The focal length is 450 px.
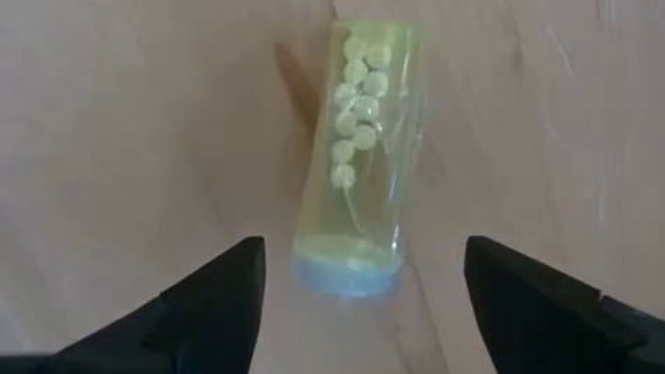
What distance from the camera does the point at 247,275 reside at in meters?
0.082

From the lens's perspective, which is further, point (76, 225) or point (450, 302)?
point (450, 302)

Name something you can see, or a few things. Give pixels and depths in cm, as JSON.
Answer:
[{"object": "bottle", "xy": [359, 155], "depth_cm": 11.2}]

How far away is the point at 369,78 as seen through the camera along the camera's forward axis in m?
0.110

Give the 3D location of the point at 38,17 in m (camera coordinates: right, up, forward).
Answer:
(-0.069, 0.040, 0.105)

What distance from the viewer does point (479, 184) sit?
133 millimetres

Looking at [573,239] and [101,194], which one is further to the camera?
[573,239]

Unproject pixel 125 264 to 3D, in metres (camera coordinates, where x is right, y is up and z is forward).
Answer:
(-0.056, -0.021, 0.123)

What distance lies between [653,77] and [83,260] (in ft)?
0.561

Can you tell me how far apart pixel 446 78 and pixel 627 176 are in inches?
2.72

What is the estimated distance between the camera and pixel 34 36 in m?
0.105

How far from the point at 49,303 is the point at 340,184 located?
3.33 inches

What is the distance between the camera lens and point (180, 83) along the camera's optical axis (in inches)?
4.45

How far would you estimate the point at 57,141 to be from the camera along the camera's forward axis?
0.368 ft

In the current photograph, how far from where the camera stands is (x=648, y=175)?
0.466ft

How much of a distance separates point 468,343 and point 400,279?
0.113 ft

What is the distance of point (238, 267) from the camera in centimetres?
8.5
